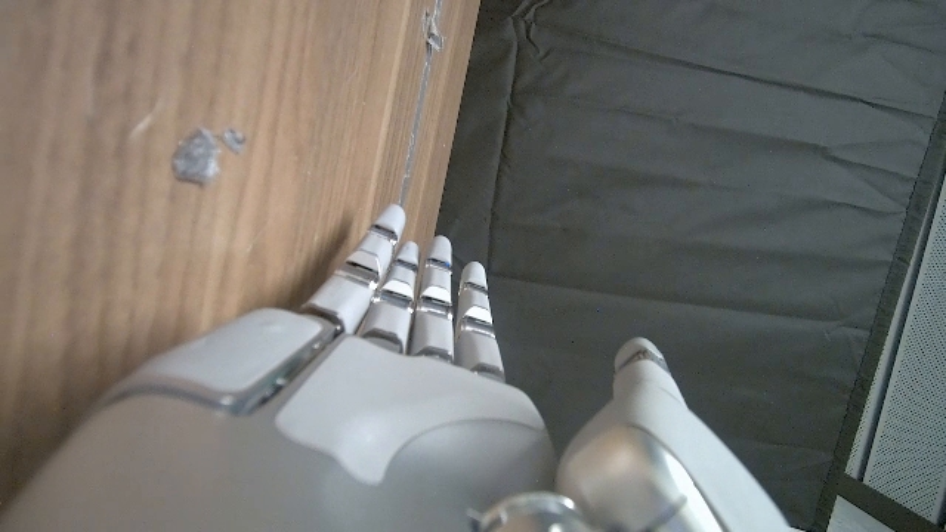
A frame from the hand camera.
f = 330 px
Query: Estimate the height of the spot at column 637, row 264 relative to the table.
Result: 0.355 m
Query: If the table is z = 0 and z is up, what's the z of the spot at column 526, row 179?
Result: 0.132 m
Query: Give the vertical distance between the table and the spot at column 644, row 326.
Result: 0.396 m
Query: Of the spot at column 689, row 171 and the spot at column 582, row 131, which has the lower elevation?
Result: the spot at column 582, row 131
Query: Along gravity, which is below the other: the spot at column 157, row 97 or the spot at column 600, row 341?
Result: the spot at column 157, row 97
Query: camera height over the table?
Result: 0.075 m
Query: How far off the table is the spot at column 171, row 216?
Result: 0.000 m
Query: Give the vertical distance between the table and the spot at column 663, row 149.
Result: 0.352 m
